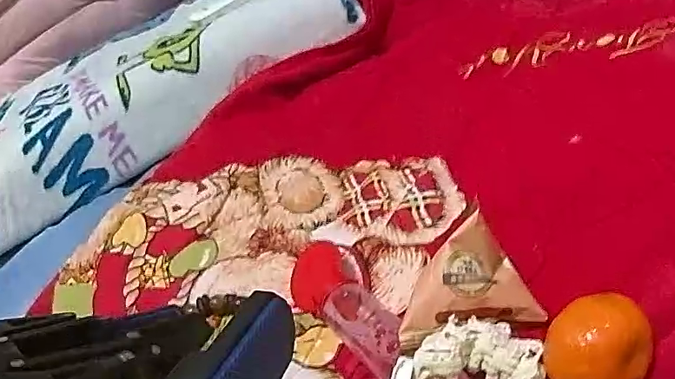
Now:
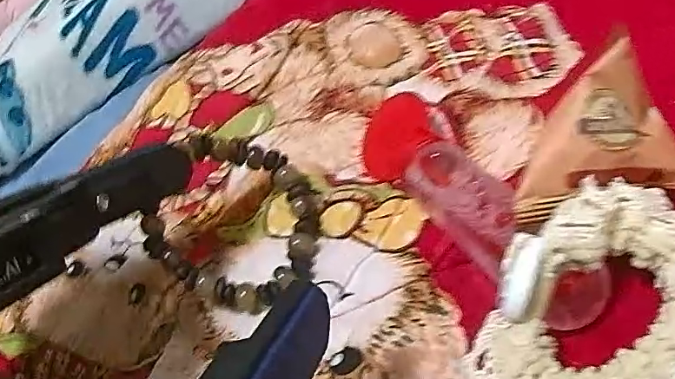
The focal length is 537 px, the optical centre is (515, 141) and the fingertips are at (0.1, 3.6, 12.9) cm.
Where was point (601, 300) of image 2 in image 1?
out of view
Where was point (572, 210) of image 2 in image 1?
[435, 340]
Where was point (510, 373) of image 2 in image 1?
out of view
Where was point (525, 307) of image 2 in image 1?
out of view
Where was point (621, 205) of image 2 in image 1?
[472, 336]
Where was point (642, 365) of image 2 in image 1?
out of view
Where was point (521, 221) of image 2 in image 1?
[403, 348]
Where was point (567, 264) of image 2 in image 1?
[433, 378]
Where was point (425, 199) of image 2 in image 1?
[338, 329]
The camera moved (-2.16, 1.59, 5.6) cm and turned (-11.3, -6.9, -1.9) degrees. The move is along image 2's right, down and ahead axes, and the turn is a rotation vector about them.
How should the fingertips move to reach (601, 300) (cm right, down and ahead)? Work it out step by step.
In image 1: out of view, so can't triangulate
Depth by eye ≈ 14.1 cm
Right of the camera = (x − centre x) × depth ÷ focal length = (601 − 515) × 14.1 ÷ 537 = 2.3 cm
Down from the camera = (y − centre y) × depth ÷ focal length = (300 − 141) × 14.1 ÷ 537 = 4.2 cm
Offset = (right, down, depth) − fingertips = (2.3, 4.2, 14.1) − (0.1, 3.6, 12.9) = (2.2, 0.6, 1.2) cm
Would the fingertips close on that exact spot? maybe
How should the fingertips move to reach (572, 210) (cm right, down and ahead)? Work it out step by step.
In image 1: (435, 340)
Lens distortion: small
With the camera's turn undone = (435, 340) rotated by (11.3, 6.9, 1.9) degrees = (498, 223)
Parallax in x = 498 − 572 = -74 px
Pixels from centre = 498 − 515 = -17 px
Depth = (focal length × move right − pixels from centre × move ahead) ÷ parallax = (537 × (-2.16) − (-17) × 5.6) ÷ (-74) = (-1159.92 − (-95.2)) ÷ (-74) = -1064.72 ÷ (-74) = 14.4 cm
Right of the camera = (x − centre x) × depth ÷ focal length = (572 − 515) × 14.4 ÷ 537 = 1.5 cm
Down from the camera = (y − centre y) × depth ÷ focal length = (210 − 141) × 14.4 ÷ 537 = 1.9 cm
Offset = (right, down, depth) − fingertips = (1.5, 1.9, 14.4) − (0.1, 3.6, 12.9) = (1.4, -1.7, 1.5) cm
Would the fingertips close on that exact spot? no
